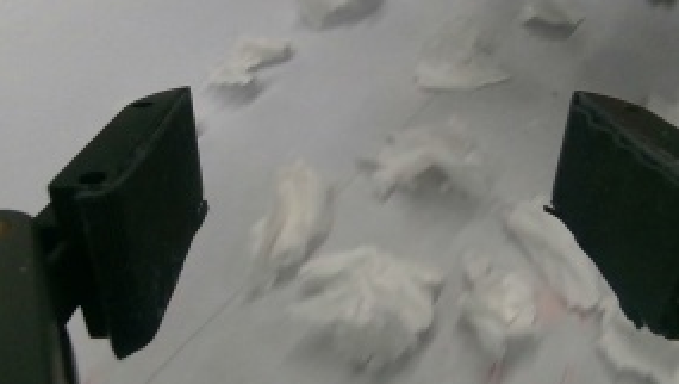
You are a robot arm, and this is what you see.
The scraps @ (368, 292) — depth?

Estimated at 20 cm.

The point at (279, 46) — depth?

Estimated at 28 cm.

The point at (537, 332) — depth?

Estimated at 19 cm.

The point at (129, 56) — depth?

Estimated at 29 cm.

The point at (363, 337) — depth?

Estimated at 19 cm.

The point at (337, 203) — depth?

Estimated at 22 cm.

